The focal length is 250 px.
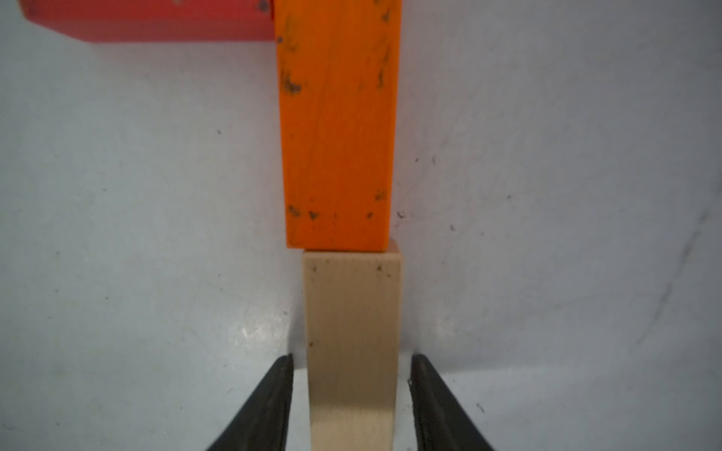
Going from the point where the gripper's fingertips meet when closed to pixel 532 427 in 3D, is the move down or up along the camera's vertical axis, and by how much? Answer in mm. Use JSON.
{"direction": "down", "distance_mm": 25}

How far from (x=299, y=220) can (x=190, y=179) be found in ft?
0.132

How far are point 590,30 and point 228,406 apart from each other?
168 mm

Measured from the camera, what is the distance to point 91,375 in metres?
0.102

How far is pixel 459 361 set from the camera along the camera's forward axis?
0.095 meters

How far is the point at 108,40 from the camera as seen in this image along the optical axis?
6.8 cm

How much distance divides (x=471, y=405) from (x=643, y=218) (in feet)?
0.273

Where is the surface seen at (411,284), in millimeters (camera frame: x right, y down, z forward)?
(21, 19, 88)

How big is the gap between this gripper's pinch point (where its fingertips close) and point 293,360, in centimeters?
2.4

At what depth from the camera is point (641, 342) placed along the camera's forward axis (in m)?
0.089

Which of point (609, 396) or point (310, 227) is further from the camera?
point (609, 396)

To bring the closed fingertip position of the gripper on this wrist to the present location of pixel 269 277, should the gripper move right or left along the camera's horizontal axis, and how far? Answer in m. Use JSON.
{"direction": "left", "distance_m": 0.030}

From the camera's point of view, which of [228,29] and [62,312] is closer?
[228,29]

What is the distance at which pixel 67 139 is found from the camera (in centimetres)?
7.8

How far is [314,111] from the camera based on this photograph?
62 mm

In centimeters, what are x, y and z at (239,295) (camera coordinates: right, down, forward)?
(-4.1, 2.4, 9.1)

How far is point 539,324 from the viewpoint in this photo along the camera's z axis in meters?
0.089

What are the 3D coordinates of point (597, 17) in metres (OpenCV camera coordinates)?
(0.064, -0.050, 0.066)

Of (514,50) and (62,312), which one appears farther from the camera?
(62,312)

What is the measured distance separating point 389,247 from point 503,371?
6.8 centimetres

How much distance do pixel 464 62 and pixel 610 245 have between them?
71 mm

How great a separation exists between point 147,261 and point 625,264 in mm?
160

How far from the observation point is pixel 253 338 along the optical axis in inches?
3.78

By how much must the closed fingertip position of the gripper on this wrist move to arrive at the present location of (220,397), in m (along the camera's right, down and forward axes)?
(-0.055, 0.015, 0.008)

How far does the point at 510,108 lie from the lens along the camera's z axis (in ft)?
0.235
